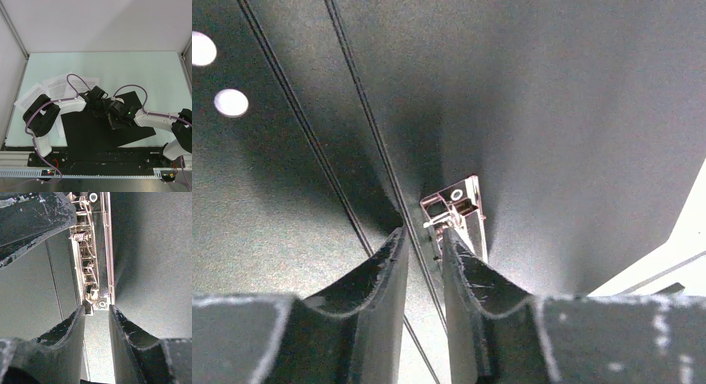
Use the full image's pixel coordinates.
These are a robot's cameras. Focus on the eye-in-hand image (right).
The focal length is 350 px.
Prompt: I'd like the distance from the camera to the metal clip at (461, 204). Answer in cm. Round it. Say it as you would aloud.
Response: sixteen centimetres

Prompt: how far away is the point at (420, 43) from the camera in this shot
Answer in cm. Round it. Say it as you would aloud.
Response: eleven centimetres

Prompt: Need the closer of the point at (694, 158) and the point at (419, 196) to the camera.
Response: the point at (419, 196)

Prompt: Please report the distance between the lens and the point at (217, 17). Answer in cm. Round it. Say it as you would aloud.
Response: eight centimetres

